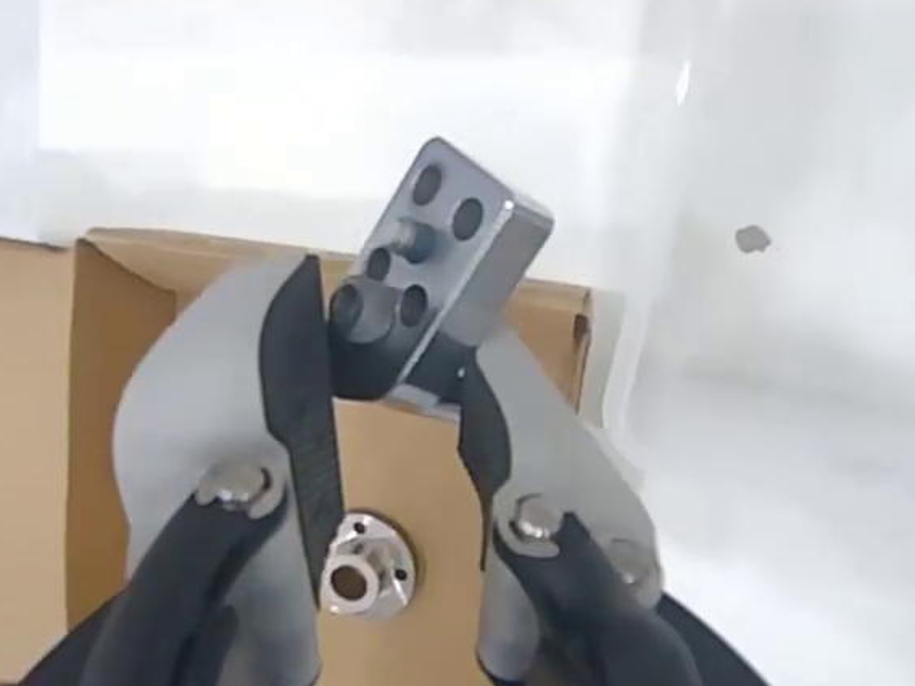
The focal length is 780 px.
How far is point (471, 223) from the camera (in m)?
0.123
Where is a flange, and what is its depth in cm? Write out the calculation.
Location: (360, 585)
Opposite edges: (364, 618), (381, 516)
Span in the image = √((381 − 364)² + (618 − 516)²) = 103 px
Physical span ≈ 5.1 cm
Depth = focal length × physical span / span in the image = 780 × 5.1 / 103 = 38.6 cm
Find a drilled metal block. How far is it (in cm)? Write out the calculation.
Location: (435, 269)
Opposite edges: (369, 401), (489, 175)
Span in the image = √((489 − 369)² + (401 − 175)²) = 256 px
Physical span ≈ 4.2 cm
Depth = focal length × physical span / span in the image = 780 × 4.2 / 256 = 12.8 cm
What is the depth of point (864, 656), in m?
0.315
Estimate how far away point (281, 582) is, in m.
0.095
